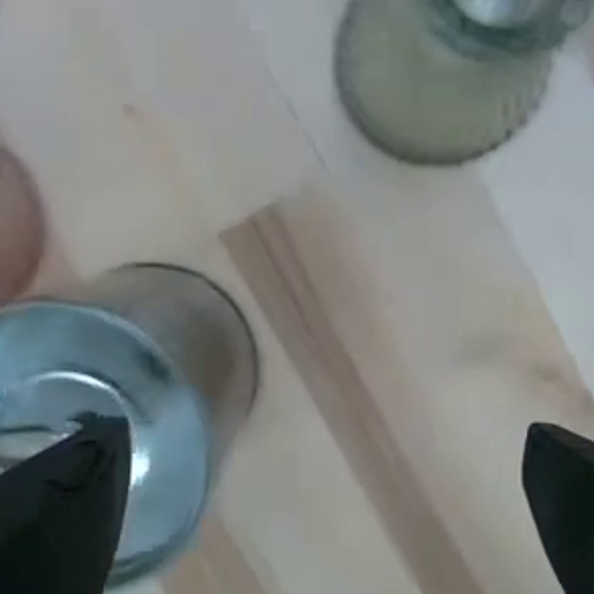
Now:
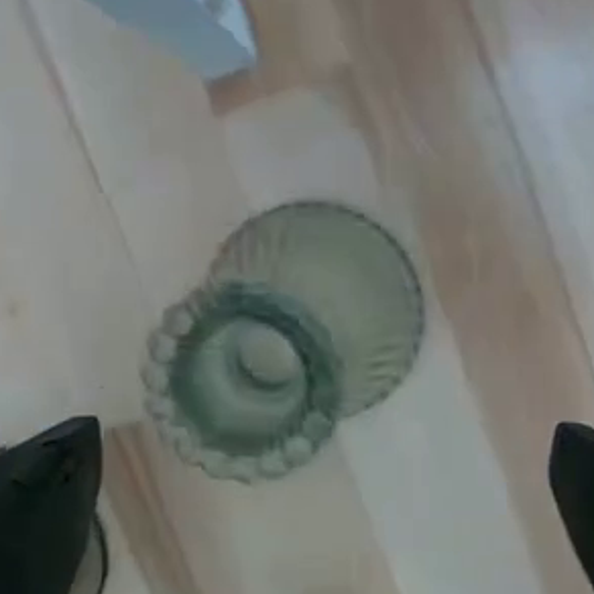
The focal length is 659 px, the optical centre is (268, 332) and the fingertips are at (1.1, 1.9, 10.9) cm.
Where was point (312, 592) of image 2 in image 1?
[472, 345]
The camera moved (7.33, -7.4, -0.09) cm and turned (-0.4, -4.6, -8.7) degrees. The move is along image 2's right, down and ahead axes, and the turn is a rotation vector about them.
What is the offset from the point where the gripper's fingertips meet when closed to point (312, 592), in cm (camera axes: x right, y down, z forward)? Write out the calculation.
Same point in image 1: (472, 345)
Lens distortion: small
Without the rotation = (472, 345) rotated by (0.4, 4.6, 8.7) degrees = (527, 376)
Shift in y = 376 - 592 = -216 px
Pixels from centre = 376 - 332 = 44 px
Depth = (focal length * move down - pixels from centre * move ahead) / shift = (659 * (-7.4) - 44 * (-0.09)) / (-216) = (-4876.6 - (-3.96)) / (-216) = -4872.64 / (-216) = 22.6 cm
Right of the camera = (x - centre x) * depth / focal length = (312 - 268) * 22.6 / 659 = 1.5 cm
Down from the camera = (y - centre y) * depth / focal length = (592 - 332) * 22.6 / 659 = 8.9 cm
From the fingertips = (right, down, depth) - fingertips = (1.5, 8.9, 22.6) - (1.1, 1.9, 10.9) = (0.4, 7.0, 11.7) cm
Is that point where the fingertips would close? no
